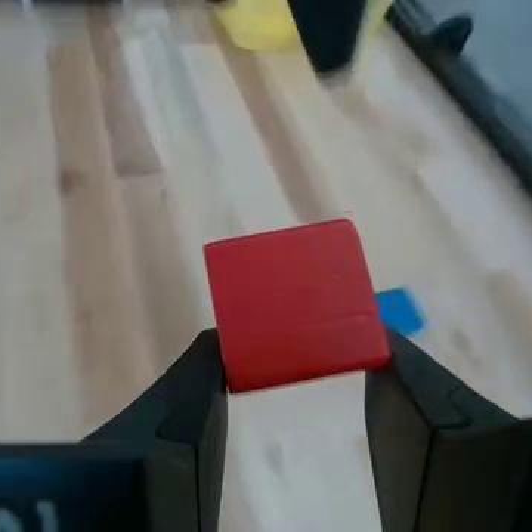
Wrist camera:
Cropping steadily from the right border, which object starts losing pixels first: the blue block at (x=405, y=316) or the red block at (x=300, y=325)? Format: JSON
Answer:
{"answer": "the blue block"}
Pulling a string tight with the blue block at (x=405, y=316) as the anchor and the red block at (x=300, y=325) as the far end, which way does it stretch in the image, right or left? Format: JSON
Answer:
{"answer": "left"}
